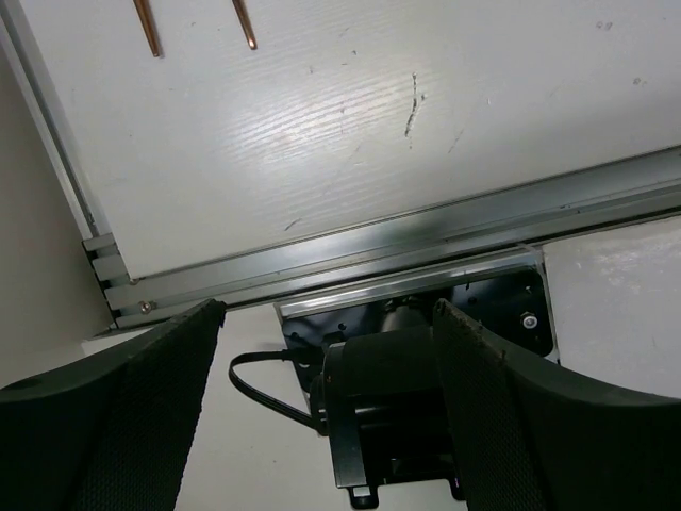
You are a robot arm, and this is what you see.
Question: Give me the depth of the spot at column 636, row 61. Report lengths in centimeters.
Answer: 25.8

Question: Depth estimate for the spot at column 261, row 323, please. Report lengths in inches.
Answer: 13.6

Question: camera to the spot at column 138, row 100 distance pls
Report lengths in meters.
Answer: 0.317

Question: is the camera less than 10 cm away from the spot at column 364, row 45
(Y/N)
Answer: N

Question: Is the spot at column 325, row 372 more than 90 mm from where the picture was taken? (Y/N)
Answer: Y

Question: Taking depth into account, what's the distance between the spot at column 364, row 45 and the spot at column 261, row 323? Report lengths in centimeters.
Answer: 22.3

